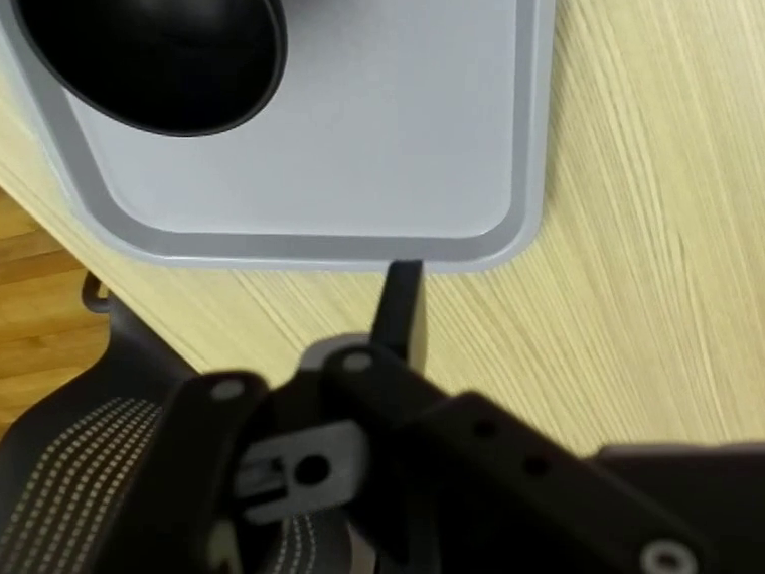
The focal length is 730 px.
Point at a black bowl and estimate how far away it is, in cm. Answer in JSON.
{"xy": [156, 20], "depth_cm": 38.3}
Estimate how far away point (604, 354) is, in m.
0.59
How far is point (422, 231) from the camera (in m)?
0.50
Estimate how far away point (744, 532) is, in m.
0.08
